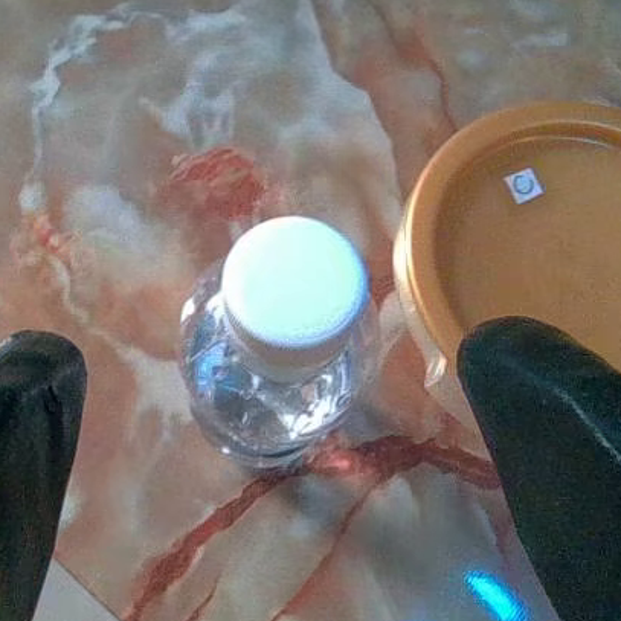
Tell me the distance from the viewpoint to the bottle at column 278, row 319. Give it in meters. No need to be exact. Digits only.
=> 0.12
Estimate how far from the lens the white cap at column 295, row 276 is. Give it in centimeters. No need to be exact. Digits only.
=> 13
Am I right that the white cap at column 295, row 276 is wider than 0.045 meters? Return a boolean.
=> False
